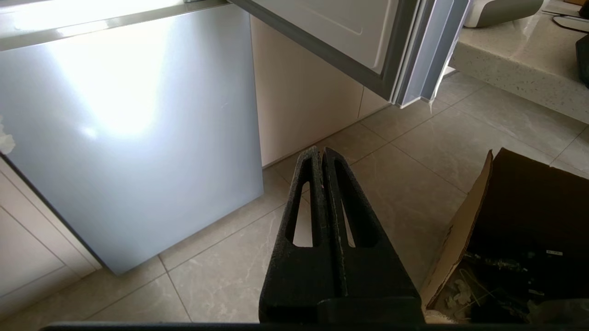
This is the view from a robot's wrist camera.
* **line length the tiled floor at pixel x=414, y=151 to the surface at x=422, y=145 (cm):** 6.8
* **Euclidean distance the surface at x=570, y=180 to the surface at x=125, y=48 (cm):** 118.2
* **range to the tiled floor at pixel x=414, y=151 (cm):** 143.2
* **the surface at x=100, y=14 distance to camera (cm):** 57.8
